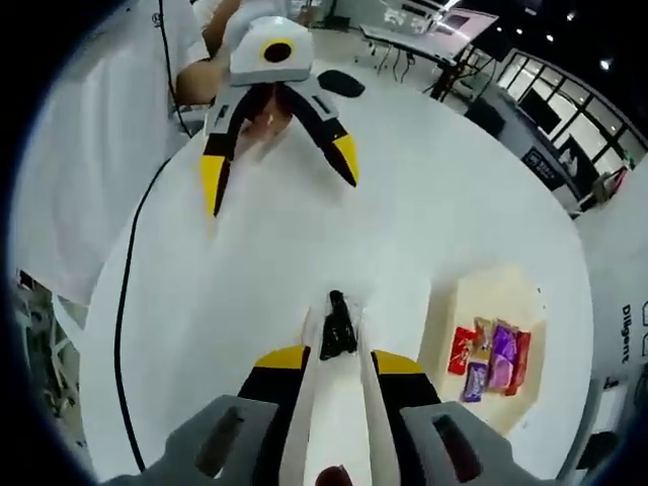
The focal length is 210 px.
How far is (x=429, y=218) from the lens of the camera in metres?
0.238

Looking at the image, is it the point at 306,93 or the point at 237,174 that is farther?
the point at 237,174

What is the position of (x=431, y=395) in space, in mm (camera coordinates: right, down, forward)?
(36, 53, 61)

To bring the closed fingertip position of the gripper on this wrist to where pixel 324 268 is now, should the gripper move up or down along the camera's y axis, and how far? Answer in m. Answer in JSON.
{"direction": "up", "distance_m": 0.042}

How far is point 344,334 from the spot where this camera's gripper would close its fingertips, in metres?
0.023

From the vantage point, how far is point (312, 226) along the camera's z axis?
0.657ft

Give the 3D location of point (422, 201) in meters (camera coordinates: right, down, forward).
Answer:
(0.107, -0.064, 0.246)

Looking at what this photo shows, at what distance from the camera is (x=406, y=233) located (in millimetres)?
221

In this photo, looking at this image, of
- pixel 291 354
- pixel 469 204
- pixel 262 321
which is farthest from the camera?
pixel 469 204

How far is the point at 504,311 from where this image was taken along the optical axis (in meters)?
0.201

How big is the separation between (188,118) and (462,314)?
635 mm

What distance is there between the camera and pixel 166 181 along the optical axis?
0.607 ft

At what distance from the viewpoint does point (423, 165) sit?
0.279 metres

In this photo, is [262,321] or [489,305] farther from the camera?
[489,305]

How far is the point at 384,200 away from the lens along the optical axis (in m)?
0.232

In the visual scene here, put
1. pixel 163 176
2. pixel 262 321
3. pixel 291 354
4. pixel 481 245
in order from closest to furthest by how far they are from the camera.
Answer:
pixel 291 354 → pixel 262 321 → pixel 163 176 → pixel 481 245

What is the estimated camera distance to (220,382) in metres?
0.129

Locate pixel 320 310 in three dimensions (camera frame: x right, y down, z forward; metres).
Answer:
(-0.013, 0.047, 0.171)

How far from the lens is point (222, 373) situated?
0.436 ft

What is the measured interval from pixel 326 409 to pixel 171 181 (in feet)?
0.934

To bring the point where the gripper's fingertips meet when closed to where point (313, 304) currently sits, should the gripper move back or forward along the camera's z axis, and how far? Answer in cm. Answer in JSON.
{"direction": "forward", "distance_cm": 4.5}

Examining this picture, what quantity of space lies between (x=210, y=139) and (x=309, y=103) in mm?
103

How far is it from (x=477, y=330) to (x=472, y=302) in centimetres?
3.2

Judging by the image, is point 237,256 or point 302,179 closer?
point 237,256

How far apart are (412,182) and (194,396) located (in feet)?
1.088

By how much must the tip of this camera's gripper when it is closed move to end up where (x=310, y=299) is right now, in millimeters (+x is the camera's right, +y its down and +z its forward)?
(-33, -17, 46)

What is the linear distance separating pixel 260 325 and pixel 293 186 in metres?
0.140
